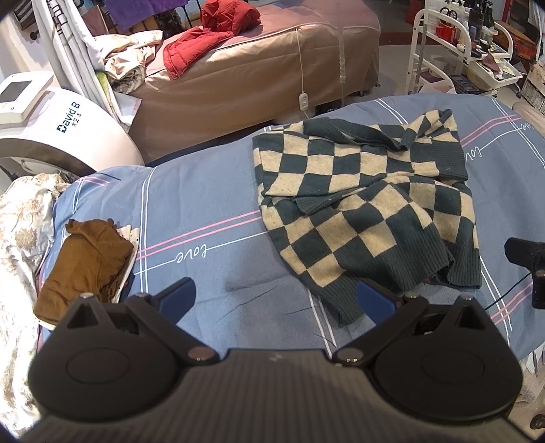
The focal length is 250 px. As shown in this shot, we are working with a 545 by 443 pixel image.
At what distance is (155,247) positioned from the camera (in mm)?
426

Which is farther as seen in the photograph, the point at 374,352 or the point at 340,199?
the point at 340,199

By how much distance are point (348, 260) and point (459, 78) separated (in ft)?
3.634

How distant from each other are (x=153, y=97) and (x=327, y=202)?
2.959 feet

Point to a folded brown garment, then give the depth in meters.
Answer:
[82,259], 0.355 meters

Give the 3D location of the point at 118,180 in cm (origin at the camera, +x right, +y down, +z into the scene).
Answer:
(-39.4, -9.5, 54.2)

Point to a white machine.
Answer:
[58,126]

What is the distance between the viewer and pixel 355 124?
1.414ft

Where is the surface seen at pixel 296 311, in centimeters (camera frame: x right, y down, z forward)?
(3.1, 13.6, 35.1)

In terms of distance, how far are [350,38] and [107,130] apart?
1.063 meters

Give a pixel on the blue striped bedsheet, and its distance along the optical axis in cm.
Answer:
(204, 204), 45.2 cm

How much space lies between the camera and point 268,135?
47.1 cm

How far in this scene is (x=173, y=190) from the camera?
1.567ft

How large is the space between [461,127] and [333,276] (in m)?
0.426

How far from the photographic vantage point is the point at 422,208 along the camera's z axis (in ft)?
1.176

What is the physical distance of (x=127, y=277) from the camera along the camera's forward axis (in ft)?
1.280

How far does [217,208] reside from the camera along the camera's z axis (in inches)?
17.51

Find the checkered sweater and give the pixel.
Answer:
(361, 208)

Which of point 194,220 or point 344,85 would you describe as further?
point 344,85

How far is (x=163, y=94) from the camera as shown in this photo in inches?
34.48

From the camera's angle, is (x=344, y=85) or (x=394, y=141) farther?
(x=344, y=85)
